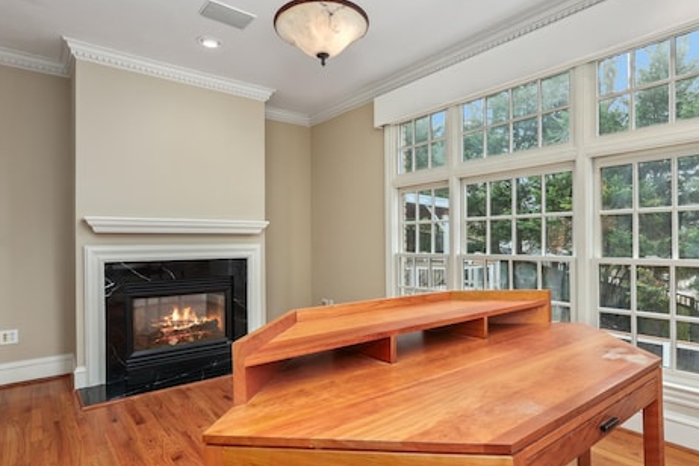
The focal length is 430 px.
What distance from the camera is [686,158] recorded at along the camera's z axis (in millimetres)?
2239

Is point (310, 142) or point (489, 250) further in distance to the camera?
point (310, 142)

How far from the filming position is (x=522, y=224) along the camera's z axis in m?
3.06

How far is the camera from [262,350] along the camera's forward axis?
1.15 m

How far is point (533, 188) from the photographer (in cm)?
298

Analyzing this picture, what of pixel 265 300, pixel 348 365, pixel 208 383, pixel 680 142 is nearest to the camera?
pixel 348 365

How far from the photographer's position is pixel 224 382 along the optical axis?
3.68m

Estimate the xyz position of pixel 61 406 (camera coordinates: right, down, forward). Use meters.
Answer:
(-2.04, 1.22, 3.20)

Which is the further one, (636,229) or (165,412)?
(165,412)

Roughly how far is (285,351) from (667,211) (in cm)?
231

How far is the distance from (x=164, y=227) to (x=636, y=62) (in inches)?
144

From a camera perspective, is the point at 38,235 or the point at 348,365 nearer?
the point at 348,365

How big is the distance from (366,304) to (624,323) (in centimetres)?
180

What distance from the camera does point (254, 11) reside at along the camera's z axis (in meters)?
2.81

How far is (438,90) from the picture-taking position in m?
3.46

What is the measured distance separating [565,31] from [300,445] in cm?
285

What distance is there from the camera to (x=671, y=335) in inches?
92.3

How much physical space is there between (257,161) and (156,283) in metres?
1.47

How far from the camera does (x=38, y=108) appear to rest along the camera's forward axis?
3712mm

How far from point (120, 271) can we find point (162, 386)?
0.98 meters

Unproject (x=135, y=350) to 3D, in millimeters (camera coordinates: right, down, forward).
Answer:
(-1795, 977, 3734)

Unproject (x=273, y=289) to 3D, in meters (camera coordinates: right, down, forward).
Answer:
(-0.86, 0.64, 4.95)

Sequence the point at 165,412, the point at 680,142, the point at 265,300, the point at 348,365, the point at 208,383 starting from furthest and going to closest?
the point at 265,300
the point at 208,383
the point at 165,412
the point at 680,142
the point at 348,365
